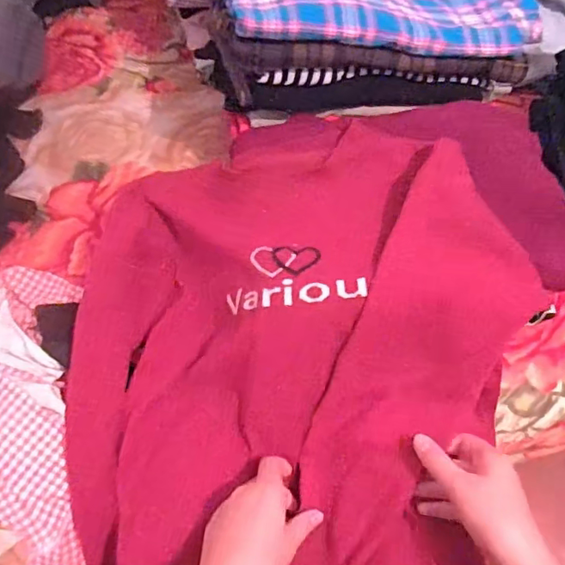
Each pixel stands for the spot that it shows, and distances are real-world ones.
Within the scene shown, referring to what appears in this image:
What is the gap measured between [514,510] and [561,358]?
0.268 meters

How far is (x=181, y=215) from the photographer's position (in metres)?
0.569

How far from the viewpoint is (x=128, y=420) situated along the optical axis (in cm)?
54.7

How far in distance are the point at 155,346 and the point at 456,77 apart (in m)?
0.457

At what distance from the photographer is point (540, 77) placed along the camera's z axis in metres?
0.743

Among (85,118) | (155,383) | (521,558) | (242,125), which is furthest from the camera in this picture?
(85,118)

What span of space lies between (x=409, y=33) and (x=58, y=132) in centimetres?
54.3

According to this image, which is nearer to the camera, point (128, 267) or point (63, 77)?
point (128, 267)

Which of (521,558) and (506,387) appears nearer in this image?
(521,558)

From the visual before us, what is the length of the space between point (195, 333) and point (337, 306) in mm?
162

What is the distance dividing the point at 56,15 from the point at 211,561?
0.898 m

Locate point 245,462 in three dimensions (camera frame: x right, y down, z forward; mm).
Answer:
(-35, 171, 514)

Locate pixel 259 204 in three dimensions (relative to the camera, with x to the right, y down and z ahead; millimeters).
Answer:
(-23, -81, 549)

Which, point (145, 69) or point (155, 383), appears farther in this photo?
point (145, 69)

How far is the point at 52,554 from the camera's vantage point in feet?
1.821

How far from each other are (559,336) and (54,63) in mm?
852

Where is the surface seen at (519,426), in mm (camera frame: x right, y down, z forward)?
(280, 170, 623)

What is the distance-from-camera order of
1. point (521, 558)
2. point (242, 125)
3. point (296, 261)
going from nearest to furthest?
point (521, 558) → point (296, 261) → point (242, 125)

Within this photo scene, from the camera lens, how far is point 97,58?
0.901m

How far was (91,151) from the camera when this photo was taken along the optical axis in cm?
79.0

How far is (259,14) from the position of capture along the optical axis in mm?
520

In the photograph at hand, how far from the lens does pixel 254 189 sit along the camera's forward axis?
1.821 ft

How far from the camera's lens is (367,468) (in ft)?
1.616
